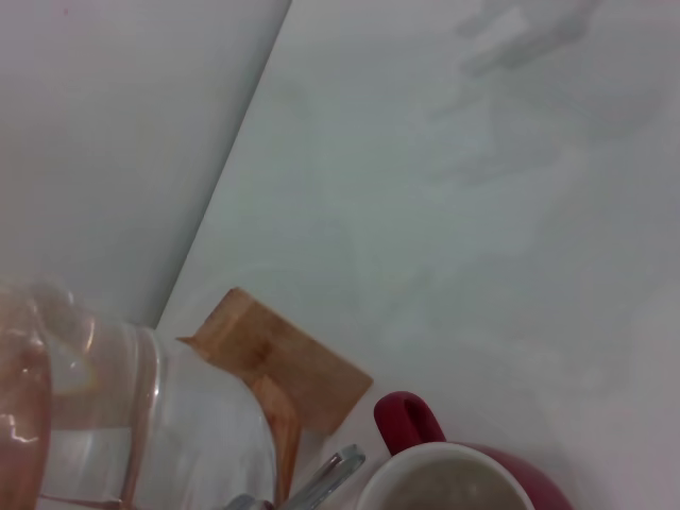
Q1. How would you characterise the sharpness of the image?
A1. Soft and slightly blurry.

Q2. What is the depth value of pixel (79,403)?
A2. 21.5 cm.

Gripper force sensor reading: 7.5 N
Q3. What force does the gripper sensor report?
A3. The gripper force sensor reports 7.5 N.

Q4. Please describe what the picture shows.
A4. The picture shows a pale surface with a clear, rounded transparent container, some brown wooden pieces and a red mug with a light interior near the lower edge.

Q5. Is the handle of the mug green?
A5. No, the handle is red.

